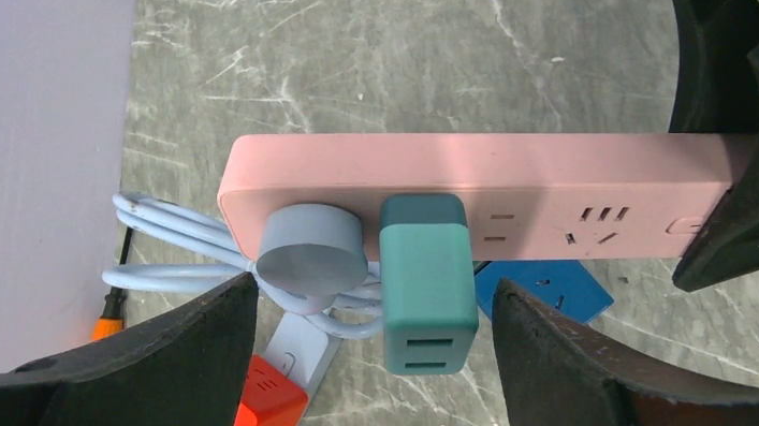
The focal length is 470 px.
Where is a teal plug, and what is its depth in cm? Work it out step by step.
Position in the image: (424, 238)
Edges: (423, 194), (434, 374)
Size in pixels = sqrt((434 - 423)**2 + (374 - 194)**2) = 180 px
True size ~ 5.6 cm
Depth = focal length * true size / size in pixels = 470 * 5.6 / 180 = 14.6 cm
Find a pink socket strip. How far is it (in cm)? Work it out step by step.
Position in the image: (570, 195)
Edges: (218, 197), (720, 197)
Size in pixels = 720 - 218 = 502 px
True size ~ 16.4 cm
Depth = focal length * true size / size in pixels = 470 * 16.4 / 502 = 15.4 cm
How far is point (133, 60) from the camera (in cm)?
48.6
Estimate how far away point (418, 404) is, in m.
0.335
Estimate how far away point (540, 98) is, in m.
0.329
